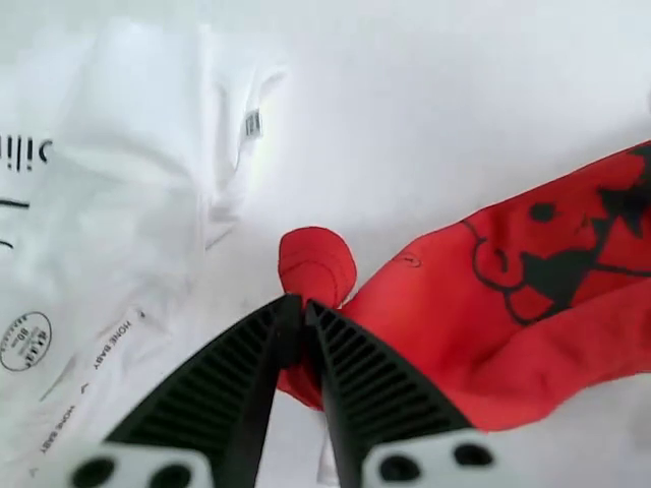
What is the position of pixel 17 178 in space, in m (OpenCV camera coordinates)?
(-0.169, -0.036, 0.253)

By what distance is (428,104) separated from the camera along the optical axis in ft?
0.827

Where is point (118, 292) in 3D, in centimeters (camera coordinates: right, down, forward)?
(-10.7, 2.5, 23.7)

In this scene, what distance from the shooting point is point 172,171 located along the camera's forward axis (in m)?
0.234

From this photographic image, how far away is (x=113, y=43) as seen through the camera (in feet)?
0.831

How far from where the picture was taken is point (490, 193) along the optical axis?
24.0 centimetres

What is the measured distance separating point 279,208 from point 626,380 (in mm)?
191

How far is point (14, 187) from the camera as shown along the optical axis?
25.3 centimetres

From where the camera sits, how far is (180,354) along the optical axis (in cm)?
24.3

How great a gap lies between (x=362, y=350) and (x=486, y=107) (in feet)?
0.622

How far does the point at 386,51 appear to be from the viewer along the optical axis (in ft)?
0.854

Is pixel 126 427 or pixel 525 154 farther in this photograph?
pixel 525 154

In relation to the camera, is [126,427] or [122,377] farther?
[122,377]

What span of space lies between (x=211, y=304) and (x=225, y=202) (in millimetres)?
55

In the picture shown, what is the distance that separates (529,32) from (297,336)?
226 mm

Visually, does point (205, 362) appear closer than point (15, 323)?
Yes

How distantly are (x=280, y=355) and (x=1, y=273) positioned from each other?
19.8 cm

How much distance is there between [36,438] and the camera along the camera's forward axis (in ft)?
0.760

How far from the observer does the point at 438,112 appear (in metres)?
0.251

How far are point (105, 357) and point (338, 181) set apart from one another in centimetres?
15.3

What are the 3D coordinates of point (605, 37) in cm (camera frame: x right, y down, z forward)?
(15.2, -11.2, 24.9)
